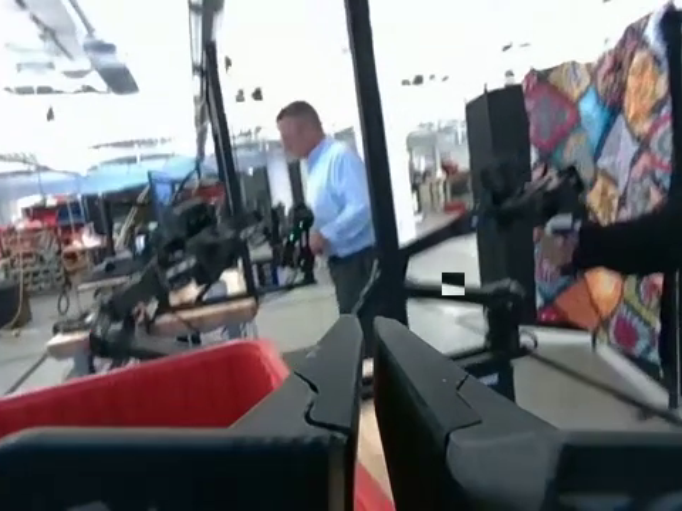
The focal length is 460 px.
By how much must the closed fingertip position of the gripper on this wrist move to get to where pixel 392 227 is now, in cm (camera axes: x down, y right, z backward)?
(-7.3, 9.0, -76.9)

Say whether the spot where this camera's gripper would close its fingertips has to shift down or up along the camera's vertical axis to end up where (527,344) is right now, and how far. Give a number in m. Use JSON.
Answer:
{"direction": "down", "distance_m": 0.177}

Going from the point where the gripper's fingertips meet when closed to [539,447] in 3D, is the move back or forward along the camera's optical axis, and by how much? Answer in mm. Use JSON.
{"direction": "back", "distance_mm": 70}

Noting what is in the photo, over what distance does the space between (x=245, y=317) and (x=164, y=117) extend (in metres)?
4.354

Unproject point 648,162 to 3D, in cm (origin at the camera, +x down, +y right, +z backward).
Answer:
(-47.1, 155.4, -234.1)

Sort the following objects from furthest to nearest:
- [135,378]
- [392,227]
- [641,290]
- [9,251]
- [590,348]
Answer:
[9,251]
[590,348]
[641,290]
[392,227]
[135,378]

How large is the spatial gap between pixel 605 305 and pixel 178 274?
295.3 cm

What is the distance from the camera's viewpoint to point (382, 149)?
87.9 centimetres

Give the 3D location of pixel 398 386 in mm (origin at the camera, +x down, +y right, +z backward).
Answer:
(23, 10, -80)

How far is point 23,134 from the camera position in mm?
5164

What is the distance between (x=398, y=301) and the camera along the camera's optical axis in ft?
2.939

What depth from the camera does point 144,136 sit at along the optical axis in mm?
5402

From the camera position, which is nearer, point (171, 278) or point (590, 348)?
point (171, 278)

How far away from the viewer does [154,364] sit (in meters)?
0.621

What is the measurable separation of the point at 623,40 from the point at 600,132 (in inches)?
20.36

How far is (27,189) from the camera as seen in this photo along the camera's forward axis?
206.49 inches

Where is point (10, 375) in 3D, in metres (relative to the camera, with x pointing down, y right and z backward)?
(1.016, -2.798, -3.788)

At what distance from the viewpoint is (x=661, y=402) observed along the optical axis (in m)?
2.563

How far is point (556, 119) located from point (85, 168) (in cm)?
493.9

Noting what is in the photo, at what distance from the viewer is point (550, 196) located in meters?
0.929

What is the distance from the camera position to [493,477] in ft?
0.153

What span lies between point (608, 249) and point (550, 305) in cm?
292.6

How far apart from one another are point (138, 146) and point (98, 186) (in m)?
0.659

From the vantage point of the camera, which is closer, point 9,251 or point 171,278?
point 171,278

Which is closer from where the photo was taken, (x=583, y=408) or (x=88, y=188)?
(x=583, y=408)

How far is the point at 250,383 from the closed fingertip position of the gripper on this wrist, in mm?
553

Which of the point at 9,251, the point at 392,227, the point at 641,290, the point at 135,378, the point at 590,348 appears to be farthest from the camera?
the point at 9,251
